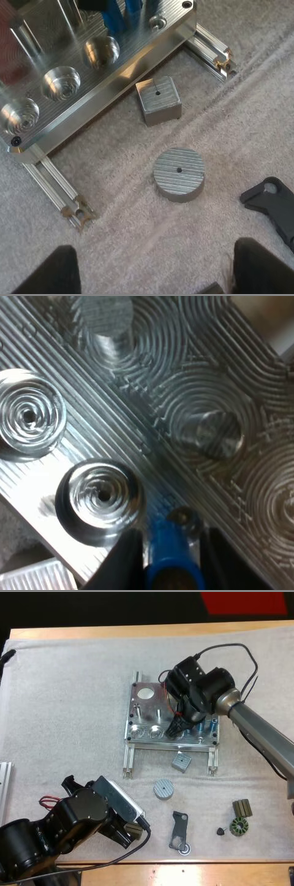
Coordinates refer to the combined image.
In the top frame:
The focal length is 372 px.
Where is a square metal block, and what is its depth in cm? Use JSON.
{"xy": [159, 100], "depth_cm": 38.8}
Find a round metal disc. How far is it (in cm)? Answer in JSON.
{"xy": [180, 174], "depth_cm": 35.5}
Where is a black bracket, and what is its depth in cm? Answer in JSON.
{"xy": [289, 217], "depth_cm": 34.1}
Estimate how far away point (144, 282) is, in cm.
35.0
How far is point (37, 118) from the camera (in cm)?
36.8
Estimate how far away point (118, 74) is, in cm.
38.0
